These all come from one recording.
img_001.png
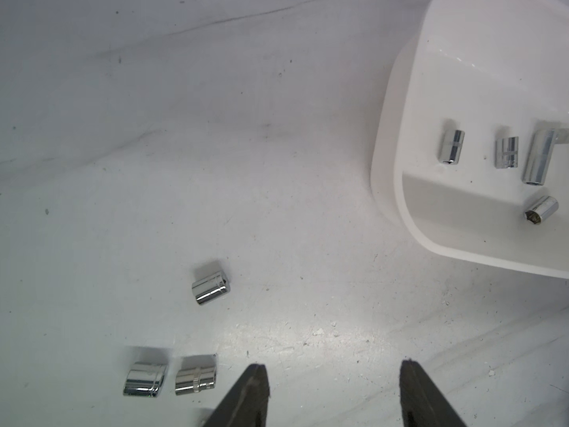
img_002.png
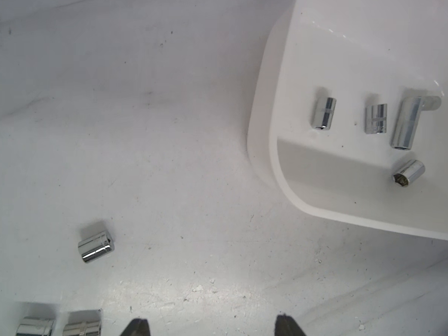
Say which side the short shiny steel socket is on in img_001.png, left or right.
right
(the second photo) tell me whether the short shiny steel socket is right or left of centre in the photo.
right
